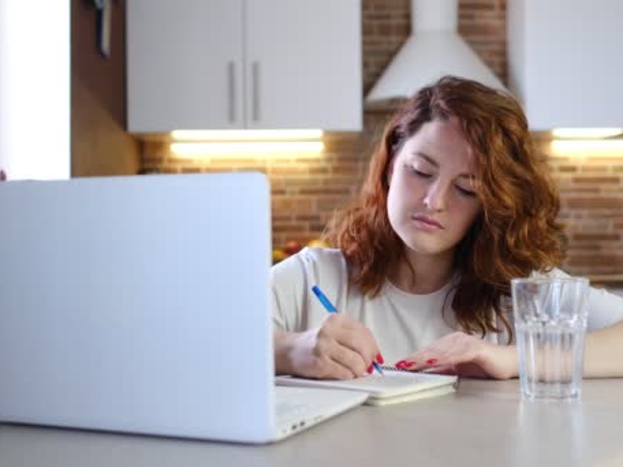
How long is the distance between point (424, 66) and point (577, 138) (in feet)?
2.78

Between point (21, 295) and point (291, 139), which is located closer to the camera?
point (21, 295)

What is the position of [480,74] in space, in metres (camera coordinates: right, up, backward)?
(0.68, 0.64, -3.87)

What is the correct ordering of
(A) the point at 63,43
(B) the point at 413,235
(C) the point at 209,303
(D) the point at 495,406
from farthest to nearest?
(A) the point at 63,43
(B) the point at 413,235
(D) the point at 495,406
(C) the point at 209,303

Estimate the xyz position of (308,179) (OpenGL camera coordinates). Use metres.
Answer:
(-0.01, 0.24, -4.26)

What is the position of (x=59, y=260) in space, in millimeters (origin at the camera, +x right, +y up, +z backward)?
(-258, -27, -1001)

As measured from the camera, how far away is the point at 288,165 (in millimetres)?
4247

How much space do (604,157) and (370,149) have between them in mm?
1061

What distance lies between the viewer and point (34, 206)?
102 cm

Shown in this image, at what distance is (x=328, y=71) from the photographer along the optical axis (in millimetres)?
3894

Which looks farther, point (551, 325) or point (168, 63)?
point (168, 63)

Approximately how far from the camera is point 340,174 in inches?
168

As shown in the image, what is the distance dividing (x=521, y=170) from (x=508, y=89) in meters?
2.55

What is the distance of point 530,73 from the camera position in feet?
12.9

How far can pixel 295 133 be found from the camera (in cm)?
400

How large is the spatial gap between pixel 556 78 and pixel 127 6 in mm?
1756

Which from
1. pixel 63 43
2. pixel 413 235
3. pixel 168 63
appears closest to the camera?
pixel 413 235

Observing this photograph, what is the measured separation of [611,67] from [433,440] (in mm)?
3300

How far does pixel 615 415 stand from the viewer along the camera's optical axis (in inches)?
42.7

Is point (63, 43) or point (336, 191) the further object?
point (336, 191)

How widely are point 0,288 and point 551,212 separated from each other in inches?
45.2

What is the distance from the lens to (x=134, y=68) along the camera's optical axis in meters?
3.89

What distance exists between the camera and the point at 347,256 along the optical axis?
1.94 meters
